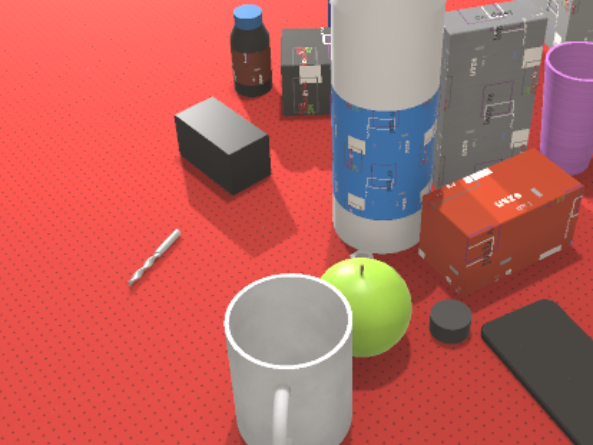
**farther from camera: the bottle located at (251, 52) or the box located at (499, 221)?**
the bottle

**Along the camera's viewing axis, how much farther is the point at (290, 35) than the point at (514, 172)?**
19.5 cm

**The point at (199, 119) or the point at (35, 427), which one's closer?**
the point at (35, 427)

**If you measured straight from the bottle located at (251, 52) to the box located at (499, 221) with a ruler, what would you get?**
36.0 cm

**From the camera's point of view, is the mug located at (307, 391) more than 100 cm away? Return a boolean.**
false

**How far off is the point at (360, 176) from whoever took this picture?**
78.7 cm

